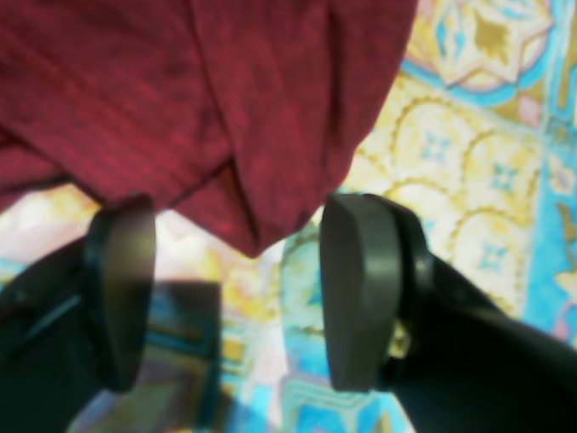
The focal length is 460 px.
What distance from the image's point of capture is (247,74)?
14.7cm

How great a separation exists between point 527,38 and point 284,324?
0.493 ft

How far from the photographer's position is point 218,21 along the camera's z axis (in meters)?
0.149

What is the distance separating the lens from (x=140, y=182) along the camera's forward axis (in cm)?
12.8

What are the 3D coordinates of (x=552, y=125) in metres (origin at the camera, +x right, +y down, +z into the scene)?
(0.102, -0.034, 0.191)

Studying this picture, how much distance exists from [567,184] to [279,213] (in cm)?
12.1

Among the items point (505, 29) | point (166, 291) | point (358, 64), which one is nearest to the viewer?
point (166, 291)

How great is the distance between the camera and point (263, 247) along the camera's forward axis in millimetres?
135

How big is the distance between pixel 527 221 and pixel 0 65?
0.180 meters

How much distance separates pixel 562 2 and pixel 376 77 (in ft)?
0.333

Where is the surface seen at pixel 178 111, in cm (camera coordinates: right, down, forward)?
(-3.3, -3.1, 13.8)

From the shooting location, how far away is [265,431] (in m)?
0.126

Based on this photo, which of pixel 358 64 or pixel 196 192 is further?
pixel 358 64

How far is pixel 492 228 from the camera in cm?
17.3

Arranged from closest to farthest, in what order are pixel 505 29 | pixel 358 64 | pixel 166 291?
pixel 166 291 → pixel 358 64 → pixel 505 29

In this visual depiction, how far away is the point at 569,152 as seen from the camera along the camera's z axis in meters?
0.191

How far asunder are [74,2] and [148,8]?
0.021 m

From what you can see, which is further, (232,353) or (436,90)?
(436,90)

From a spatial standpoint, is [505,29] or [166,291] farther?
[505,29]

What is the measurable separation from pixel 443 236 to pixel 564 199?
0.059 m

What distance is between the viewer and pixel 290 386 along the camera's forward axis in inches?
5.15

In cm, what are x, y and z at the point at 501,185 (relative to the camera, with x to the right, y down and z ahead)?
(7.7, -1.1, 17.7)

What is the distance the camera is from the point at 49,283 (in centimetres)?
7.7
